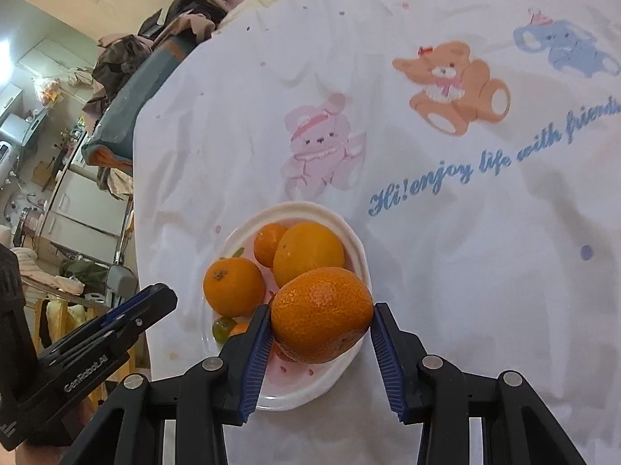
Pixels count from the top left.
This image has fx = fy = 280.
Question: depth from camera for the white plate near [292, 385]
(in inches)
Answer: 8.3 in

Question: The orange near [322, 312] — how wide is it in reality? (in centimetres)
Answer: 4.3 cm

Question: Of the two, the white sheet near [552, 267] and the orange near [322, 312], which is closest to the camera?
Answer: the orange

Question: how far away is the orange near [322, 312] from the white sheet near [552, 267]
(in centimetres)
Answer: 15.5 cm

